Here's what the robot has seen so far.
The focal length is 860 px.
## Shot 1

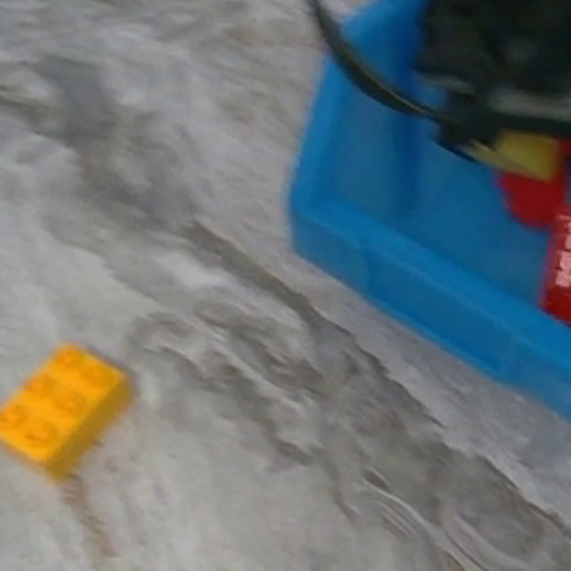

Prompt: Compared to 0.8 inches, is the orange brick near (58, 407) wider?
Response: Yep

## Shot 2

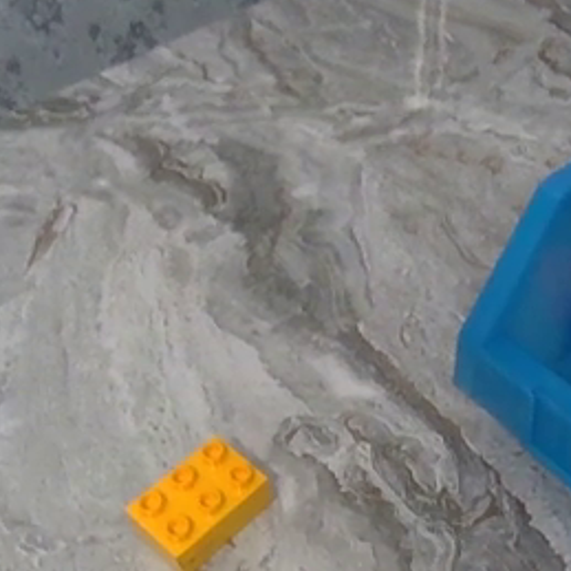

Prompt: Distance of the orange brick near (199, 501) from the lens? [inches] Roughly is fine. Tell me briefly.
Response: It's about 13 inches away.

